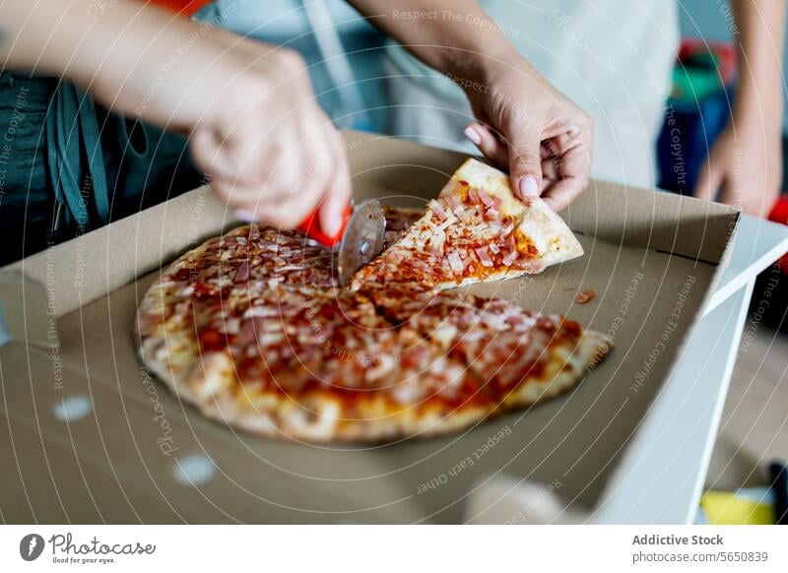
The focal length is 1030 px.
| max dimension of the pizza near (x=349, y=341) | 29.0 centimetres |
